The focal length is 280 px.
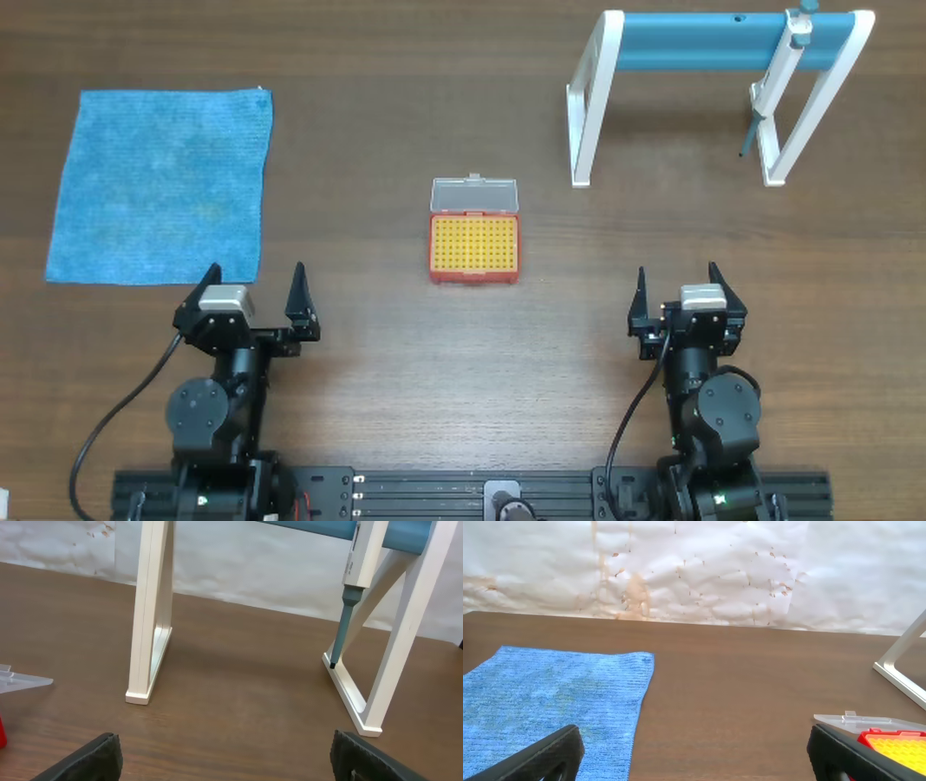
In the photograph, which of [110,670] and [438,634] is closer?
[110,670]

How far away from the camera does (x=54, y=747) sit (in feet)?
0.870

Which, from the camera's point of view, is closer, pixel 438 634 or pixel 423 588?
pixel 423 588

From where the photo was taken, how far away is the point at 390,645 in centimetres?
32.5

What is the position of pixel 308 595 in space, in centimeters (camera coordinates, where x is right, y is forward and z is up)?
(16.9, 62.8, 12.3)

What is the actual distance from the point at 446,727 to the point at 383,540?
0.949 ft

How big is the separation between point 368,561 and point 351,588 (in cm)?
2.8

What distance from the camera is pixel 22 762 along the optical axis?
0.247 metres

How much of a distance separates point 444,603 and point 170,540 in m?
0.633

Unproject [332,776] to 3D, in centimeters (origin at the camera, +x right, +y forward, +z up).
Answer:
(10.6, 30.0, -13.2)

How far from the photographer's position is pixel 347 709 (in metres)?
0.396

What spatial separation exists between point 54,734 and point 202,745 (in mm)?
147

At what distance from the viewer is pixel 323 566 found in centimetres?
59.8

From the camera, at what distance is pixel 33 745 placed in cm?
26.4

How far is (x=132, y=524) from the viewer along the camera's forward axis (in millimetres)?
549

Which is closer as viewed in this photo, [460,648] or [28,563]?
[28,563]

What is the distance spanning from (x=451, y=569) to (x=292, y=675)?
0.460m

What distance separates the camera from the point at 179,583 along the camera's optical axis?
610 millimetres

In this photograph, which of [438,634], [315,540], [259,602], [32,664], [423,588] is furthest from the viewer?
[438,634]

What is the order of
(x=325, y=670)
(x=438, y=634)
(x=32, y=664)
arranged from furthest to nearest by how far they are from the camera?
1. (x=438, y=634)
2. (x=325, y=670)
3. (x=32, y=664)

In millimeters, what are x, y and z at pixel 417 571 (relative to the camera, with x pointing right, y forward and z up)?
(194, 297, 83)

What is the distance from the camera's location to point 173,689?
364 millimetres

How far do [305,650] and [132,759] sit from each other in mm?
349
